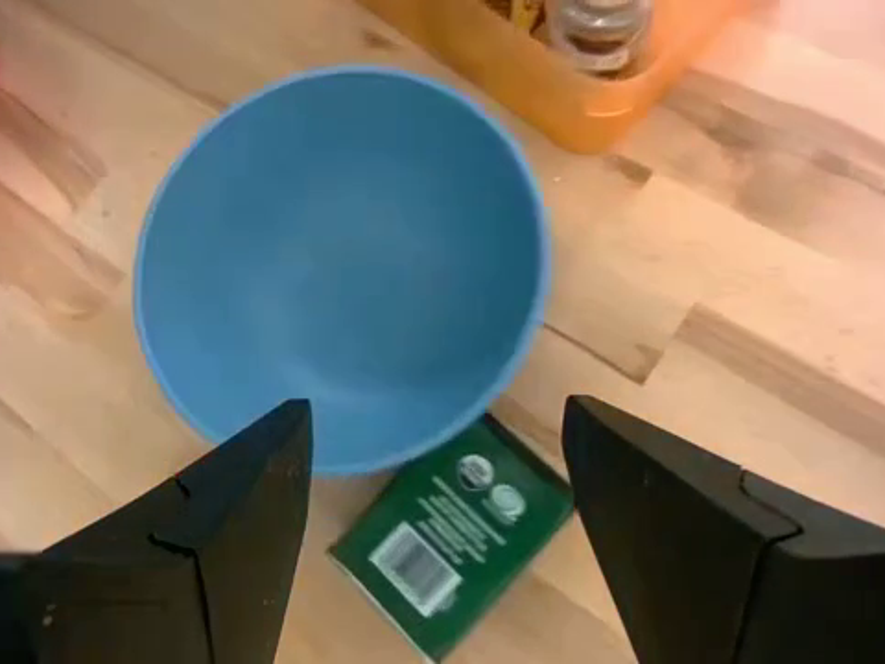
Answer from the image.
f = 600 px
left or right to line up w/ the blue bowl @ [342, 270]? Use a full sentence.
To reach the blue bowl @ [342, 270], the hand has to go left.
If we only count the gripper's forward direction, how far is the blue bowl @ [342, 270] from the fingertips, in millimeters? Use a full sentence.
The forward distance from the fingertips along the approach axis to the blue bowl @ [342, 270] is 171 millimeters.
